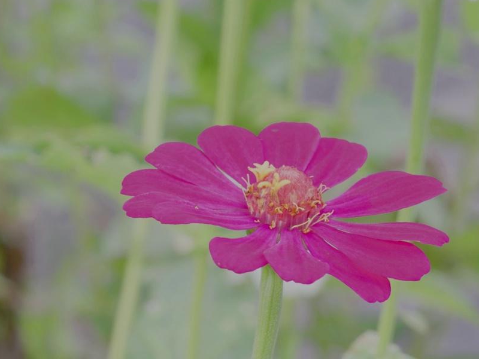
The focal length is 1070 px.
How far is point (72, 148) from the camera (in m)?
0.269
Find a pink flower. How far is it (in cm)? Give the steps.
Pixel: (290, 206)
Edge pixels: (131, 173), (446, 242)
Size in the image = sqrt((446 - 131)^2 + (242 - 173)^2) = 322 px
Physical size ≈ 6.0 cm
Distance from the camera = focal length * physical size / size in the image = 1070 * 6.0 / 322 = 19.9 cm
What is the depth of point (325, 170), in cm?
21.7
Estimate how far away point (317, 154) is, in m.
0.220
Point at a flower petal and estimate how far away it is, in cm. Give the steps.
Pixel: (185, 212)
Edge pixels: (124, 204), (257, 224)
Size in the image = sqrt((257 - 124)^2 + (224 - 204)^2) = 134 px
Physical size ≈ 2.4 cm
Distance from the camera = focal length * physical size / size in the image = 1070 * 2.4 / 134 = 19.2 cm
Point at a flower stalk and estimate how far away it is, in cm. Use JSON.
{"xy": [417, 119], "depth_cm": 22.9}
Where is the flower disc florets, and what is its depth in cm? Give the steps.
Pixel: (284, 198)
Edge pixels: (246, 179), (327, 217)
Size in the image = sqrt((327 - 246)^2 + (217 - 179)^2) = 89 px
Physical size ≈ 1.7 cm
Distance from the camera = focal length * physical size / size in the image = 1070 * 1.7 / 89 = 20.4 cm
